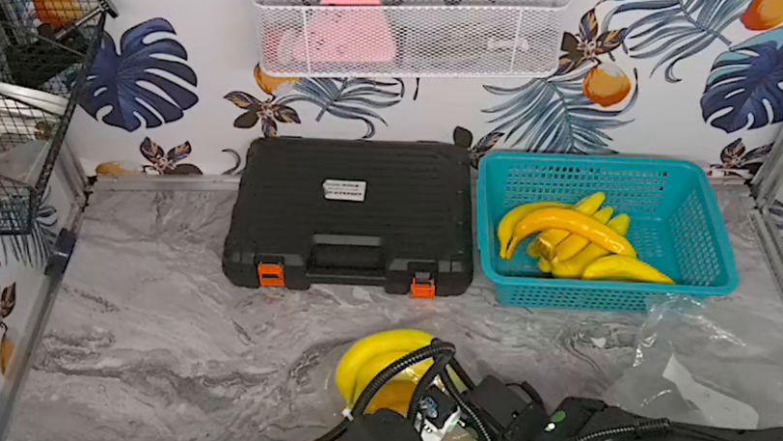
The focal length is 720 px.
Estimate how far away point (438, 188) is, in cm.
113.1
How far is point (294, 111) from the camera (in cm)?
118.1
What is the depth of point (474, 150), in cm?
123.7
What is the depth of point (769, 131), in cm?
120.0
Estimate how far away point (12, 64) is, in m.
0.94
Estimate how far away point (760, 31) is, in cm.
105.2
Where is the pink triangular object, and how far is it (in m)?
(347, 28), 0.885 m
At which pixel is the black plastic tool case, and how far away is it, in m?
(304, 215), 1.102 m
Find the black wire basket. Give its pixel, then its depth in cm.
(5, 61), 94.9 cm
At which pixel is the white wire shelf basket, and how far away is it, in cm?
(484, 22), 96.0 cm
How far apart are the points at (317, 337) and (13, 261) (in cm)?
47.7
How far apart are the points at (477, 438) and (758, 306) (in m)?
0.60
